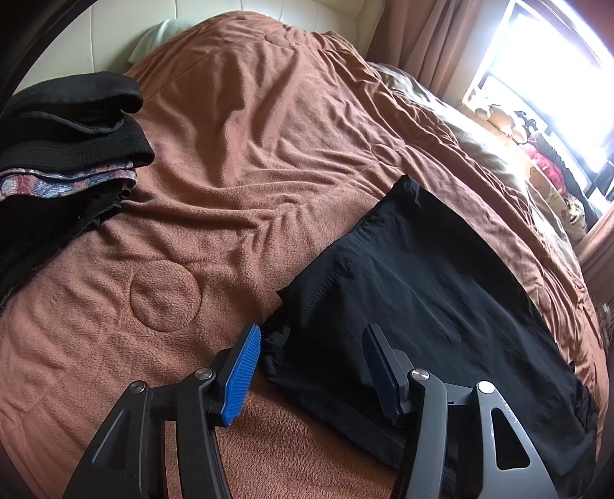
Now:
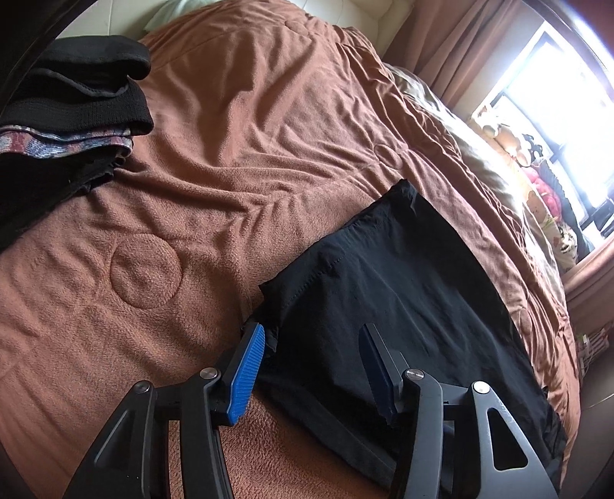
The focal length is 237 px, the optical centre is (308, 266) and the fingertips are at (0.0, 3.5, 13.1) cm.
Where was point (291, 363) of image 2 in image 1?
[316, 367]
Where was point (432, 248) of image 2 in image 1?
[442, 239]
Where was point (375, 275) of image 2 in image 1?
[388, 272]
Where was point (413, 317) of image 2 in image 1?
[430, 309]
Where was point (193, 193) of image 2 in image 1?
[202, 216]
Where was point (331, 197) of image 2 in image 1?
[336, 203]
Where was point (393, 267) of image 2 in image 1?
[406, 262]
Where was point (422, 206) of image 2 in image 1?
[426, 199]
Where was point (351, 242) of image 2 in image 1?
[361, 243]
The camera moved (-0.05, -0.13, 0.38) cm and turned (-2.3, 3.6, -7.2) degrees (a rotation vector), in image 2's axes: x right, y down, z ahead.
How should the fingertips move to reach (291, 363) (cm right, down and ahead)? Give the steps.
Match in image 1: (316, 367)
Lens distortion: small
Corrected for the turn = (316, 367) rotated by (2.3, -3.6, 7.2) degrees = (289, 355)
Parallax in y = 355 - 363 = -8 px, too small to triangulate
Estimated depth ≈ 12.5 cm
Right of the camera ≈ -1.0 cm
Down from the camera ≈ 5.5 cm
From the fingertips = (right, down, depth) - fingertips = (-1.0, 5.5, 12.5) - (0.0, 3.5, 13.1) = (-1.0, 2.0, -0.6) cm
Between the fingers? maybe
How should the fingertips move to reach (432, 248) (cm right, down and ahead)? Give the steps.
Match in image 1: (442, 239)
Lens distortion: too large to triangulate
Estimated depth ≈ 23.3 cm
Right of the camera ≈ 13.6 cm
Down from the camera ≈ -2.0 cm
From the fingertips = (right, down, depth) - fingertips = (13.6, -2.0, 23.3) - (0.0, 3.5, 13.1) = (13.6, -5.5, 10.2) cm
Between the fingers? no
